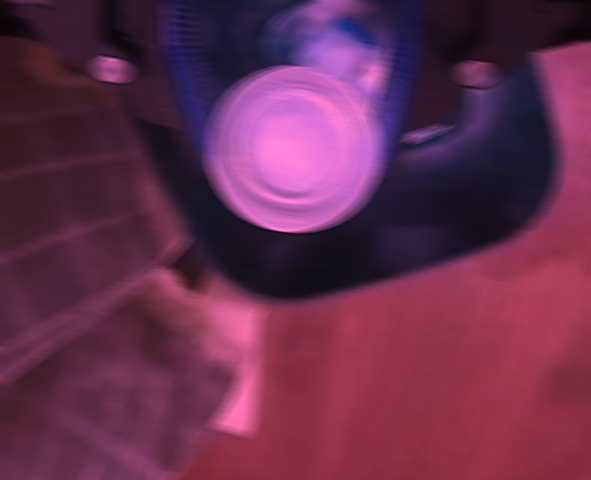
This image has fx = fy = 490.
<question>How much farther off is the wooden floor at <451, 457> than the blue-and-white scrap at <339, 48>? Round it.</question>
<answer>That's about 21 cm.</answer>
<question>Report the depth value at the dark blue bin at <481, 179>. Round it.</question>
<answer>That's 34 cm.</answer>
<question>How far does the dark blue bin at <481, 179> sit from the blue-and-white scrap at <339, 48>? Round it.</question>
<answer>Estimated: 23 cm.</answer>
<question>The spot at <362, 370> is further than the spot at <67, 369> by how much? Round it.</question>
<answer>By about 42 cm.</answer>
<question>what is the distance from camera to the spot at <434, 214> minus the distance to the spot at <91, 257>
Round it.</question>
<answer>13 cm more distance.</answer>
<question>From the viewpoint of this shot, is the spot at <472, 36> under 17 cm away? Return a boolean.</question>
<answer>True</answer>
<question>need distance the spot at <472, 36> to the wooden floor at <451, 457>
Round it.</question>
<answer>75 cm</answer>
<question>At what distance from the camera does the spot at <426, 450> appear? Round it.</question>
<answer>It's 70 cm away.</answer>
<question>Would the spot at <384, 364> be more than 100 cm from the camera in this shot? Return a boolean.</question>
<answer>False</answer>
